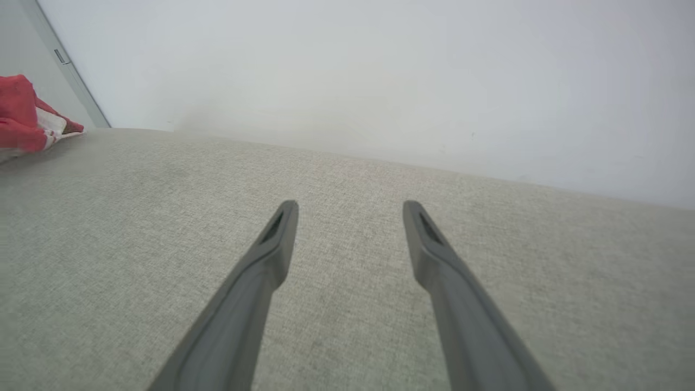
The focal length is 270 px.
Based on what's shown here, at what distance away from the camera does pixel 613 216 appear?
0.20m

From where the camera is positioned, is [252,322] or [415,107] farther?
[415,107]

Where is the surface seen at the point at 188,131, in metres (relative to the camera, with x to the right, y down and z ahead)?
(-0.385, -0.151, 0.639)

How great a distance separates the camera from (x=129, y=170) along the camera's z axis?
0.30 m

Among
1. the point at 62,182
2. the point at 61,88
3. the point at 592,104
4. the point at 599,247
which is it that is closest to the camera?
the point at 599,247

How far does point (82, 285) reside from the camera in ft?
0.55

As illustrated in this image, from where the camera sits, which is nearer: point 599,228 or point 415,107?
point 599,228

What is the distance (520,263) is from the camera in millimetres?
166

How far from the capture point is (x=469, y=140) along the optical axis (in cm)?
40.7

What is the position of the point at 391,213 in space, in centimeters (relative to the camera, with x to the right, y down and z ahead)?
(3.6, 1.6, 21.0)

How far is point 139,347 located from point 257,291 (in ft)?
0.40

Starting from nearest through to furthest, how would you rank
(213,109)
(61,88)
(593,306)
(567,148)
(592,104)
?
(593,306) → (592,104) → (567,148) → (213,109) → (61,88)

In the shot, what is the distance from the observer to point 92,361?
129mm

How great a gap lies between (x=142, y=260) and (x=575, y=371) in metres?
0.26

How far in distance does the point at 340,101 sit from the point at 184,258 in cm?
34.9

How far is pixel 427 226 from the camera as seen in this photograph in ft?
0.30

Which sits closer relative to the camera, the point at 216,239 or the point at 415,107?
the point at 216,239

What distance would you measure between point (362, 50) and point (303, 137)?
0.645 feet

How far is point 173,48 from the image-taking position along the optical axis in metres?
0.51

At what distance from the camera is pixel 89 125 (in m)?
0.72

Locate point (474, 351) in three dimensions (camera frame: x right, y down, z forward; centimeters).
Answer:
(2.8, 3.5, 5.7)

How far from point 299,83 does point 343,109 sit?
3.53 inches

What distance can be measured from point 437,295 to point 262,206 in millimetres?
180
